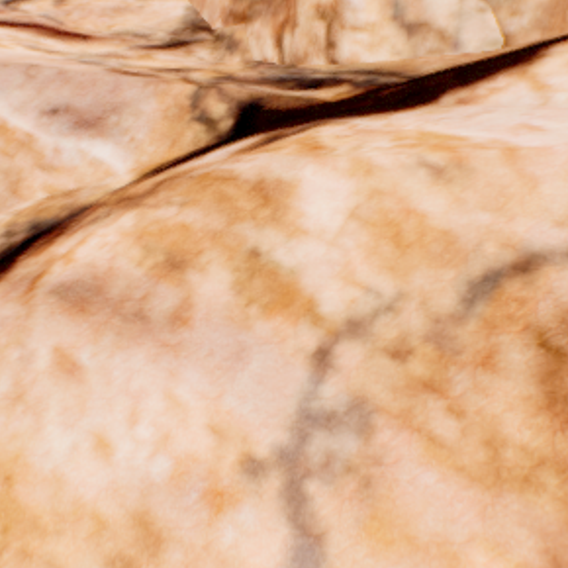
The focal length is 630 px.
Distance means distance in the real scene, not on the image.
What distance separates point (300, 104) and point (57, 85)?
7.96 feet

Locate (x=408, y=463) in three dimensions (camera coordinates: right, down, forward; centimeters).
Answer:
(49, 71, 268)

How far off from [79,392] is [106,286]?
62 cm

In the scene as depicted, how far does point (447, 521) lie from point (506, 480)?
28 centimetres

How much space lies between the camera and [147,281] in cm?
344

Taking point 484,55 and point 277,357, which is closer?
point 277,357

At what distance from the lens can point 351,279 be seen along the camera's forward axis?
3192mm

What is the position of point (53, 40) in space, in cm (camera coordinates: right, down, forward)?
(-285, -302, 729)

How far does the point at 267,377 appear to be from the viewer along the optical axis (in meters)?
3.00

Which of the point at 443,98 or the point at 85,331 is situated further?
the point at 443,98

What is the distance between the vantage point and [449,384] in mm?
2793

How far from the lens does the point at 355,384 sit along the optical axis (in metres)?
2.90

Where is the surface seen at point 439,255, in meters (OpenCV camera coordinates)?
(0.74, -0.15, 3.07)

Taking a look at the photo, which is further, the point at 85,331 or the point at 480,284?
the point at 85,331

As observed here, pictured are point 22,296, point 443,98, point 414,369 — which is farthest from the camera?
point 443,98

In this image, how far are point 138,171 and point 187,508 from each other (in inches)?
116

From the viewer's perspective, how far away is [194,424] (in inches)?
116

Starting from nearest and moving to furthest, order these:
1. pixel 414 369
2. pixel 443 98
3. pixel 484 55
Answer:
pixel 414 369, pixel 443 98, pixel 484 55

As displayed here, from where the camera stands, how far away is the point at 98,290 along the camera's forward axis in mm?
3475

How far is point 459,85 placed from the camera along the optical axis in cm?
446

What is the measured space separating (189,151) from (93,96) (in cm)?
127

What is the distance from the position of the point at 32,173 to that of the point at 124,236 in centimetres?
221

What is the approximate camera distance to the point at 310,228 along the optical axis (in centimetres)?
342
